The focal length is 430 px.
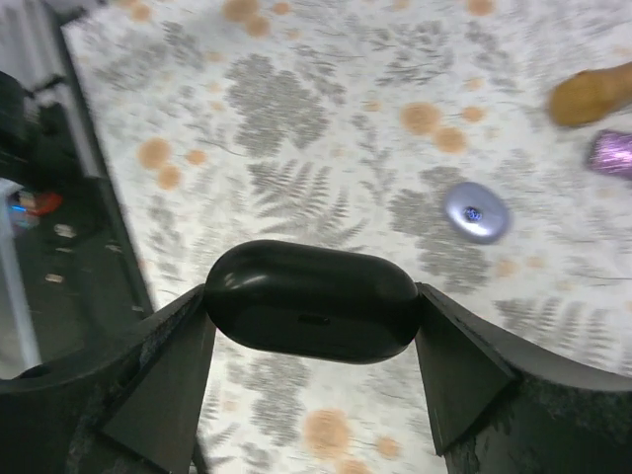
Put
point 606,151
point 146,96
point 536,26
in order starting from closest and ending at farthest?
point 606,151
point 536,26
point 146,96

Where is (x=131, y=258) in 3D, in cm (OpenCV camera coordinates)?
(-19.8, 2.3, 45.8)

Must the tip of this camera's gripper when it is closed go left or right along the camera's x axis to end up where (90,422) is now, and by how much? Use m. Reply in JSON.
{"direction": "left", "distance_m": 0.035}

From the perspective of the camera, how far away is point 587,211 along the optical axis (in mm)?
394

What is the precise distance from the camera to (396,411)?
1.210ft

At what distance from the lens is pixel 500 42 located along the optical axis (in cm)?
46.6

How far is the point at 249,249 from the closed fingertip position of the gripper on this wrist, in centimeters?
3.5

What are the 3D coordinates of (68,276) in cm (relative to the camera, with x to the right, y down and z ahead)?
(-26.9, 4.3, 46.0)

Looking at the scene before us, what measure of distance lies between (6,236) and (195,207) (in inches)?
9.18

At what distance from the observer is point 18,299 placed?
18.21 inches

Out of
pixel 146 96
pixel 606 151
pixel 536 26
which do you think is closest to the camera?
pixel 606 151

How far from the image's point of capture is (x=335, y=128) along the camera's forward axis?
18.38 inches

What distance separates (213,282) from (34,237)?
46.2 centimetres

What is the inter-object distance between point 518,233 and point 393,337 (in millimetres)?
325

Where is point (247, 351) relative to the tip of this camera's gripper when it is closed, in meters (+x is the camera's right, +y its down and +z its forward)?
(-0.065, 0.089, 0.258)

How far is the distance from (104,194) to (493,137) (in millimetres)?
429

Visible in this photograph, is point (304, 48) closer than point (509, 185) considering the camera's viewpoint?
No

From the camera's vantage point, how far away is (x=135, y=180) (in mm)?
489

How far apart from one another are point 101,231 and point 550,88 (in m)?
0.504

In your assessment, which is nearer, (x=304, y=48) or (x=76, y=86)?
(x=304, y=48)

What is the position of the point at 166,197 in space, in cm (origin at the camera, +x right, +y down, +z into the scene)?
(-16.7, -4.4, 47.5)

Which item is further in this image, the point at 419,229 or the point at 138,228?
the point at 138,228

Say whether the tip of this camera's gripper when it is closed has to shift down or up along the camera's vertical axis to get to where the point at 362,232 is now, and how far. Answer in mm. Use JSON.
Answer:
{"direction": "up", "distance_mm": 24}

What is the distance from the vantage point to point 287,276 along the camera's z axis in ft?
0.386

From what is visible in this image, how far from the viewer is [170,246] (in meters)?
0.456

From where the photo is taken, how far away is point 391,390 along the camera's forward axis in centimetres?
37.5

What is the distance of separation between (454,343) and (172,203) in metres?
0.420
